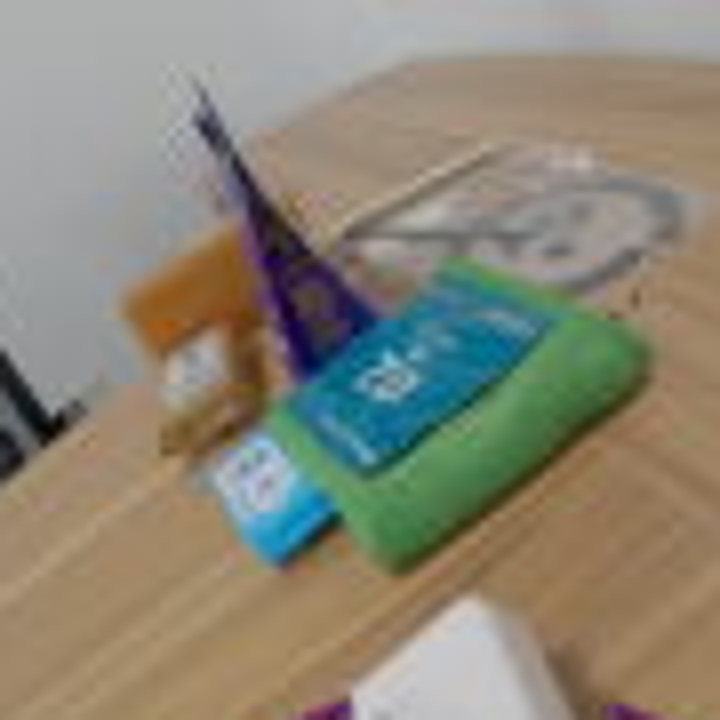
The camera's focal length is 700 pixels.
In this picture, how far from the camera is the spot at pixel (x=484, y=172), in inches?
~22.6 in

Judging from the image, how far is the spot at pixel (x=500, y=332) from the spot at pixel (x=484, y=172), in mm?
~288 mm

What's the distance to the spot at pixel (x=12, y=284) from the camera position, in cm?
~148.3 cm

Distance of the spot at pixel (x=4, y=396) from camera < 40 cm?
no

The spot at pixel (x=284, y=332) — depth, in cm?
~39.6 cm

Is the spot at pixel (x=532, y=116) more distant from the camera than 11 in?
yes

